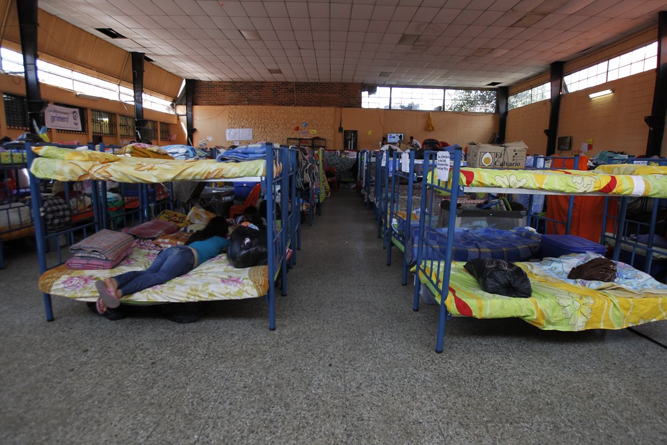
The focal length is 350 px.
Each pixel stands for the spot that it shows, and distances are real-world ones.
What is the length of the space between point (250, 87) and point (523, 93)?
1033cm

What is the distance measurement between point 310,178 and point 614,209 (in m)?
4.23

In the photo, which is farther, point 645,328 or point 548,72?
point 548,72

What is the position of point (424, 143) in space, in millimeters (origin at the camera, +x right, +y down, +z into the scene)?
(2676, -2333, 10383)

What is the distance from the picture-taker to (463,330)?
2.61 m

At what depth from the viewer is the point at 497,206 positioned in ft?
15.6

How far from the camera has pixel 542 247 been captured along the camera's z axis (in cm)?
352

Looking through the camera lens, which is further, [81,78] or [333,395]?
[81,78]

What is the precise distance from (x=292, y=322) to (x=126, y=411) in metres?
1.21

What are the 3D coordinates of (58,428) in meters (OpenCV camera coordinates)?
(-1.26, 0.94, 1.62)

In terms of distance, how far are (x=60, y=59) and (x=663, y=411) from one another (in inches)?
433

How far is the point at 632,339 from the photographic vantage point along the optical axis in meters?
2.54

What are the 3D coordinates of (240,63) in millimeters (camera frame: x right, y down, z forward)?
(-2928, -5021, 11156)

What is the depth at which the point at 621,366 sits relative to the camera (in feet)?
7.19

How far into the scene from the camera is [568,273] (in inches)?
112

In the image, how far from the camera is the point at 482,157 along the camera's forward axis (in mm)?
4191

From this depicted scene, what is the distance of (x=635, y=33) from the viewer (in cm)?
783

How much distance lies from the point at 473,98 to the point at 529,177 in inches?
544

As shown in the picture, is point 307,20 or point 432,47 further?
point 432,47

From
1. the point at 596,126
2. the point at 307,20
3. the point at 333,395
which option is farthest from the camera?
the point at 596,126

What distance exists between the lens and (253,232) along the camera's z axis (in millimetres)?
3029

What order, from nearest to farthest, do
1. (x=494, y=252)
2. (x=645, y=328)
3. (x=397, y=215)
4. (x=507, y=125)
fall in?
(x=645, y=328)
(x=494, y=252)
(x=397, y=215)
(x=507, y=125)

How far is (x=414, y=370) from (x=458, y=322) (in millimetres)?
767
